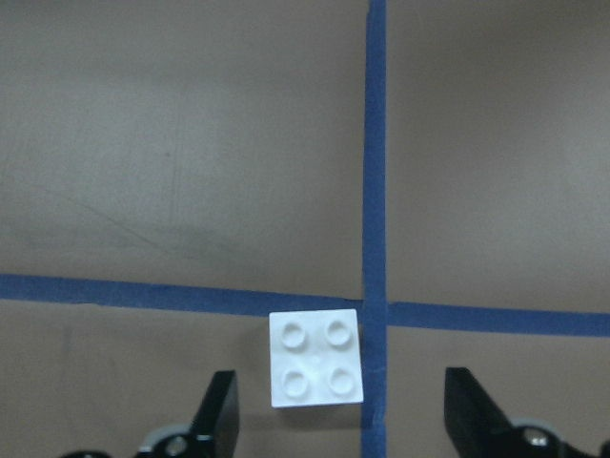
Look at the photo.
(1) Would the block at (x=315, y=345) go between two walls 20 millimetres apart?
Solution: no
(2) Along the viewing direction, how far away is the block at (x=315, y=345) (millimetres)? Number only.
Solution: 158
